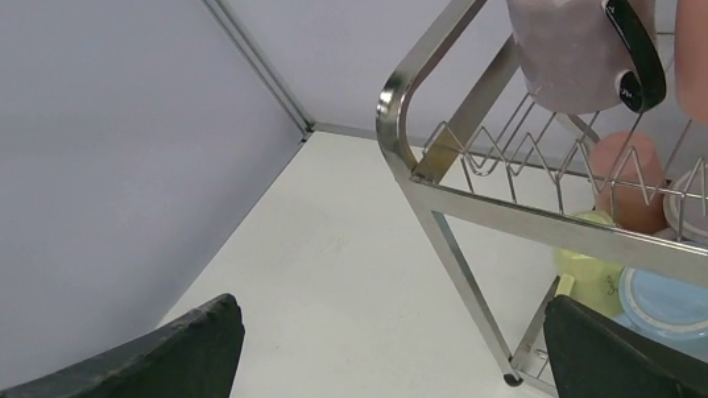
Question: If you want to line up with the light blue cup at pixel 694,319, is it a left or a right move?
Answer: right

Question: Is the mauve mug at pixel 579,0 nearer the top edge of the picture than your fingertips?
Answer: yes

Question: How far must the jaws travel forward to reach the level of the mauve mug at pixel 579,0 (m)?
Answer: 0.206 meters

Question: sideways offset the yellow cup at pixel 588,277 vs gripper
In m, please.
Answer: 0.188 meters right

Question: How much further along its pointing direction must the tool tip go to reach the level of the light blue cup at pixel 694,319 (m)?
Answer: 0.147 meters

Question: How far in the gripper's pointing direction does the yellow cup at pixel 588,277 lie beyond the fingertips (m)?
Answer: 0.212 meters

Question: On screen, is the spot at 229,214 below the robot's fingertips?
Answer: no

